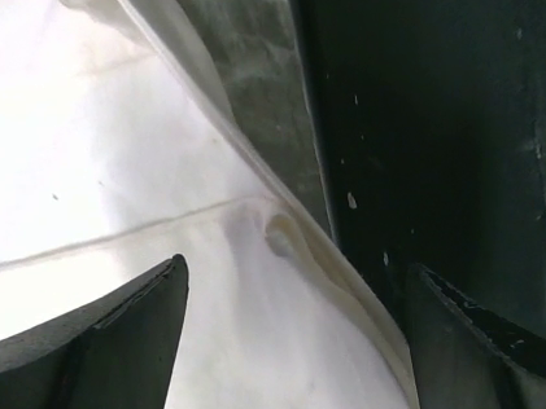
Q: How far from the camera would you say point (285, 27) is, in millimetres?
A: about 169 mm
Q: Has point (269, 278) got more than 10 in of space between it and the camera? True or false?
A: false
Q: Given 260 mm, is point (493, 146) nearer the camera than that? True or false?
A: true
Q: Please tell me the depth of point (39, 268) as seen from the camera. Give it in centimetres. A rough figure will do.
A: about 21 cm
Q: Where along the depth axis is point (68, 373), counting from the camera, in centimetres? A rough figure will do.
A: about 8 cm
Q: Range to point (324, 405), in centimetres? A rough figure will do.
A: about 18 cm
